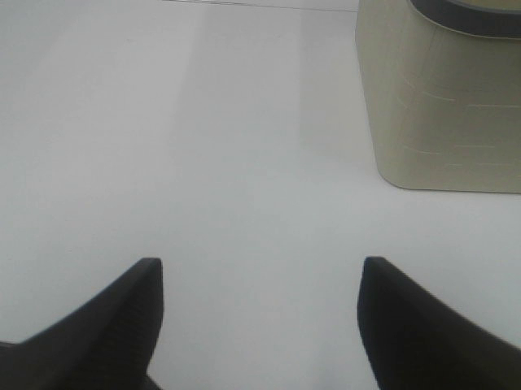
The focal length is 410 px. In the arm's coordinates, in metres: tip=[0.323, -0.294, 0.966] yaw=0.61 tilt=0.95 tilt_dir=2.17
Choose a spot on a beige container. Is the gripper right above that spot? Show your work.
Beige container: pixel (444, 106)
Going straight down, the gripper lands: below the image
Offset right in the image ≈ 0.159 m
Offset up in the image ≈ 0.198 m
Image right, in the arm's axes = (cos(yaw), sin(yaw)) = (cos(0.61), sin(0.61)) = (0.820, 0.573)
Image up, in the arm's axes = (-sin(yaw), cos(yaw)) = (-0.573, 0.820)
Move = offset right · image right + offset up · image up = 0.159 · (0.820, 0.573) + 0.198 · (-0.573, 0.820) = (0.017, 0.253) m
Goal = tip + move = (0.323, -0.294) + (0.017, 0.253) = (0.340, -0.041) m
Distance to move = √(0.017² + 0.253²) = 0.254 m
Lined up (within 0.02 m)? 0.254 ≥ 0.02, so no
